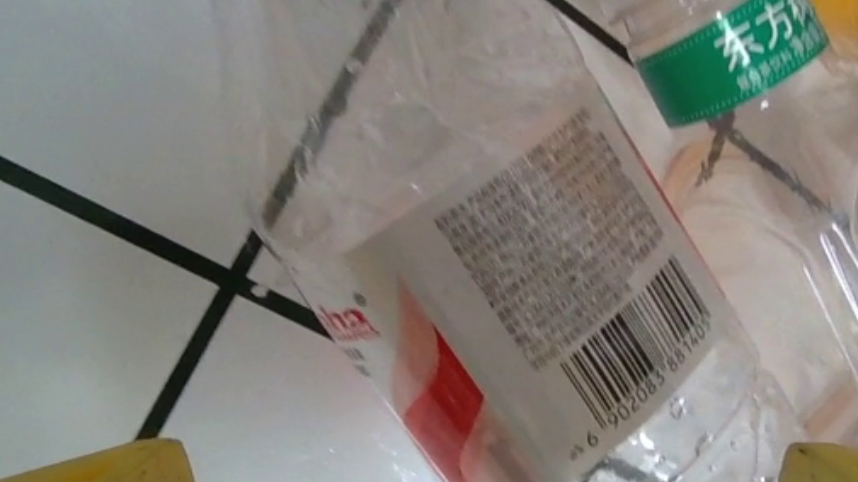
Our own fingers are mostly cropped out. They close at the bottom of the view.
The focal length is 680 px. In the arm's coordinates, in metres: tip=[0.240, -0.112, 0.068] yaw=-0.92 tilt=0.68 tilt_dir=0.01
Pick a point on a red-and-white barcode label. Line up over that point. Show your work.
Red-and-white barcode label: at (496, 278)
Going straight down, the gripper lands at: (447, 452)
Error right in the picture ≈ 0.001 m
Error up in the picture ≈ 0.027 m
Picture right, in the arm's axes = (cos(yaw), sin(yaw)) = (cos(-0.92), sin(-0.92)) = (0.606, -0.796)
Picture up, in the arm's axes = (-sin(yaw), cos(yaw)) = (0.796, 0.606)
Move = error right × picture right + error up × picture up = 0.001 × (0.606, -0.796) + 0.027 × (0.796, 0.606) = (0.022, 0.016) m
Target = tip + move = (0.240, -0.112) + (0.022, 0.016) = (0.262, -0.096) m
Length of the move = √(0.022² + 0.016²) = 0.027 m
Lined up to begin with (within 0.02 m)? 0.027 ≥ 0.02, so no
